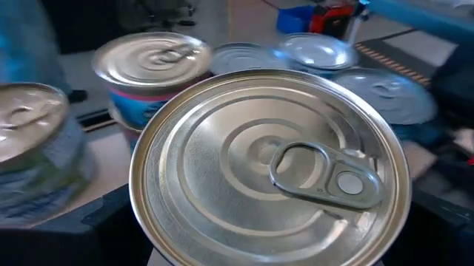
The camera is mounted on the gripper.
**Question:** For this photo, is the silver pull-tab lid at (348, 187) or the silver-topped tin at (397, 97) closer to the camera? Format: JSON
**Answer:** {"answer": "silver pull-tab lid"}

**Question:** Need the farther of the silver-lidded tin at (270, 183) and the shiny round tin at (149, 63) from the camera. Format: JSON
**Answer:** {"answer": "shiny round tin"}

**Question:** I need the length of the silver pull-tab lid at (348, 187). (Unit: centimeters) A rough figure will do. Format: JSON
**Answer:** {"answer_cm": 4}

